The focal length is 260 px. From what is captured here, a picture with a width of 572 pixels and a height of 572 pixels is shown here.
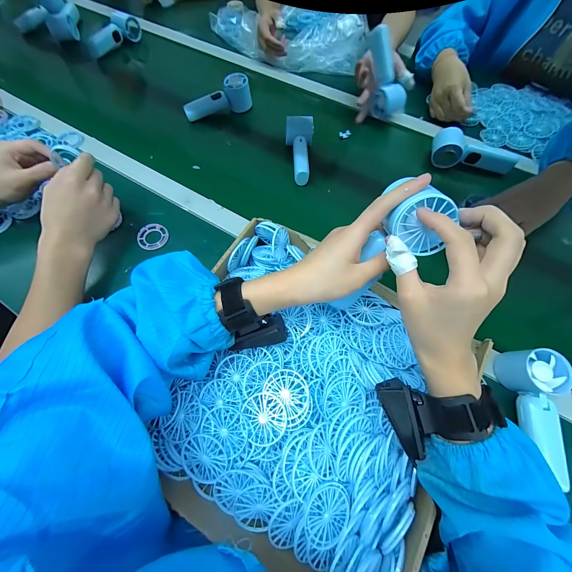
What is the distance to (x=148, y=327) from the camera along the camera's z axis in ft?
0.785

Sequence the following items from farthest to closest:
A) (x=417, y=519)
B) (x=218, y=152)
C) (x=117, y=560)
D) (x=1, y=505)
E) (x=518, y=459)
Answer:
(x=218, y=152) > (x=417, y=519) > (x=518, y=459) > (x=117, y=560) > (x=1, y=505)

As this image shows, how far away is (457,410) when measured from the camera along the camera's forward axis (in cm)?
23.0

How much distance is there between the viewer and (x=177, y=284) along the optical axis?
25.3 centimetres

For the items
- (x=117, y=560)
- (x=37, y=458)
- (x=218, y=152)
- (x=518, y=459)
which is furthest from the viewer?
(x=218, y=152)

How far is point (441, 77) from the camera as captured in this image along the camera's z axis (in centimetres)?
58.5

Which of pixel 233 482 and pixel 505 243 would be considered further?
pixel 233 482

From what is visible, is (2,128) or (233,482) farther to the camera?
(2,128)

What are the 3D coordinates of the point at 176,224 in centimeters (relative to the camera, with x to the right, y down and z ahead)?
(-20.1, -11.3, 47.8)

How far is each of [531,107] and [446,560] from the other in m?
0.854

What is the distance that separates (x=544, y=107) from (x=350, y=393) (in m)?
0.800

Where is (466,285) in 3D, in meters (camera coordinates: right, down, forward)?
(0.132, -0.001, 0.199)

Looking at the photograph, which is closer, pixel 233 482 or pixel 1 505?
pixel 1 505

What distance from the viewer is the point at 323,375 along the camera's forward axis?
12.23 inches

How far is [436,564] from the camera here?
239mm

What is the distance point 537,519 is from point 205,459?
0.904 feet

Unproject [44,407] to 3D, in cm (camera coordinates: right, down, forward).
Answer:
(-17.2, 8.6, 18.3)

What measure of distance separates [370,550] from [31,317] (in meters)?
0.483

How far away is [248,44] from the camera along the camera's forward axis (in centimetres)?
72.1

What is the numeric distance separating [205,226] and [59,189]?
8.22 inches

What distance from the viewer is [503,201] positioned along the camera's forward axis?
435 millimetres

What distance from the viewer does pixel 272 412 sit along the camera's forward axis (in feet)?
0.931

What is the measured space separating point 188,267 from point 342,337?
20.2cm
